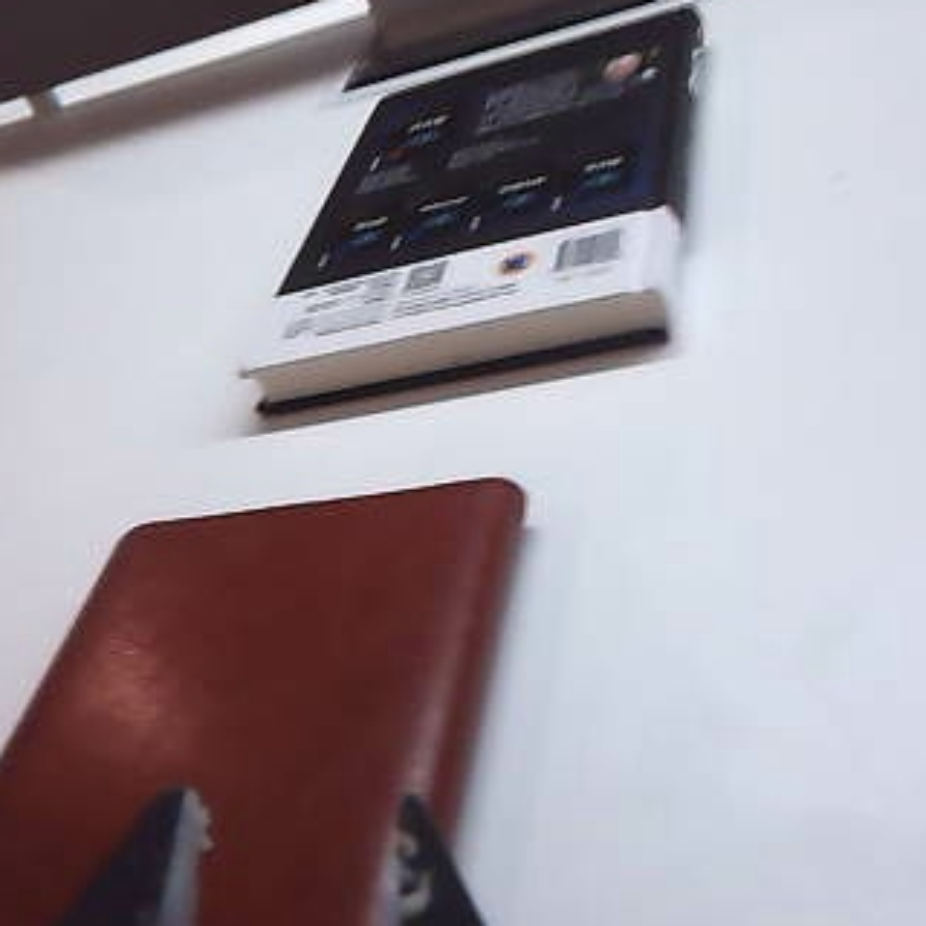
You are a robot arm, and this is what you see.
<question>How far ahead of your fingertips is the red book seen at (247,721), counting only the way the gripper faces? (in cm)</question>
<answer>Around 18cm to go.</answer>
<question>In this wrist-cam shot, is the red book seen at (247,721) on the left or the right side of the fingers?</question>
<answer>Should be left.</answer>
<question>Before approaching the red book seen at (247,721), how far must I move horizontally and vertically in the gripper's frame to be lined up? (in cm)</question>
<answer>It's 4cm left and 21cm down.</answer>
